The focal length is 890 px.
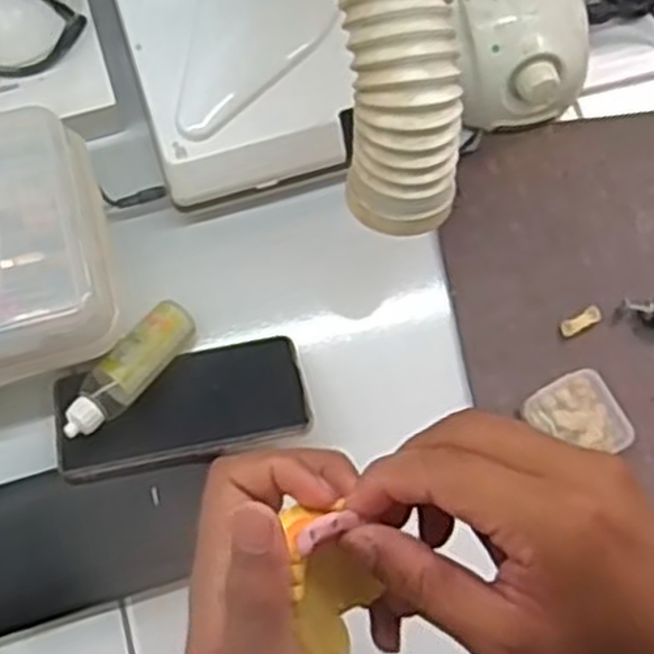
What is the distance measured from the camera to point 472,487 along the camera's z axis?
11.83 inches

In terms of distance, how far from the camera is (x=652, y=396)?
0.633 m

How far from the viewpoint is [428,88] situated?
0.455m

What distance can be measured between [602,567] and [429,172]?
25.5 cm

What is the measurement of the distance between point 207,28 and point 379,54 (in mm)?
191

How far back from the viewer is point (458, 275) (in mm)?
638

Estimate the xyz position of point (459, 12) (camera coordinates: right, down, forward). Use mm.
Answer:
(91, -216, 602)

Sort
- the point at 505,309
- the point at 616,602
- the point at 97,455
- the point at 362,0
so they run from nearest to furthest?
the point at 616,602 → the point at 362,0 → the point at 97,455 → the point at 505,309

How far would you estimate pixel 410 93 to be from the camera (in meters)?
0.454

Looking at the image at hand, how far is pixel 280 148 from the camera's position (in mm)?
575

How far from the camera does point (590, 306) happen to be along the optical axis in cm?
63.8

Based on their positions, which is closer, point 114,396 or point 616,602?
point 616,602

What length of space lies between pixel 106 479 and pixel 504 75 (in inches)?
14.78

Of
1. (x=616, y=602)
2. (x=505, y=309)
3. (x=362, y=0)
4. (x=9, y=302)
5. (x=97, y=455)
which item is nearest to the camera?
(x=616, y=602)

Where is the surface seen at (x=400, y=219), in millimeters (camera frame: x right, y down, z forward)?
(42, -62, 511)

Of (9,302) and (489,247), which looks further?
(489,247)

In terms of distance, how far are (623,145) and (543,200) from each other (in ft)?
0.255

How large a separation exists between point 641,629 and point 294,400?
0.315m

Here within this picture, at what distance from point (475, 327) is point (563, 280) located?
0.235 ft

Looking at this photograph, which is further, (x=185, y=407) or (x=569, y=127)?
(x=569, y=127)

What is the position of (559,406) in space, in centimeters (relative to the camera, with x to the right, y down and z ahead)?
(15.1, 5.0, 61.1)

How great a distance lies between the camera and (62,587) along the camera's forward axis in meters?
0.553

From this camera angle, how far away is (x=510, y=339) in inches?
24.87
